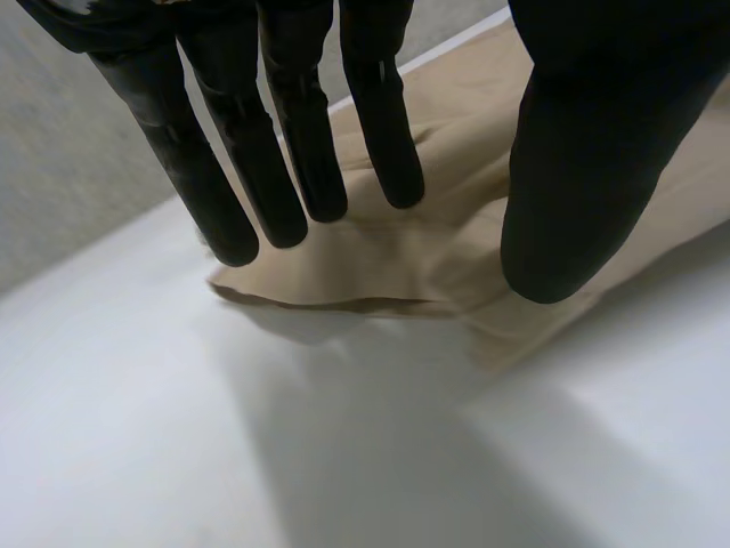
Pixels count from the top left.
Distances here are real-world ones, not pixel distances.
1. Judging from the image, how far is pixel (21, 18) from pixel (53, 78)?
About 62 mm.
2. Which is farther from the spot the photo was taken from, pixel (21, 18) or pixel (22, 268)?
Pixel (22, 268).
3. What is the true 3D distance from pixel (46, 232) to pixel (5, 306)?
About 104 mm.
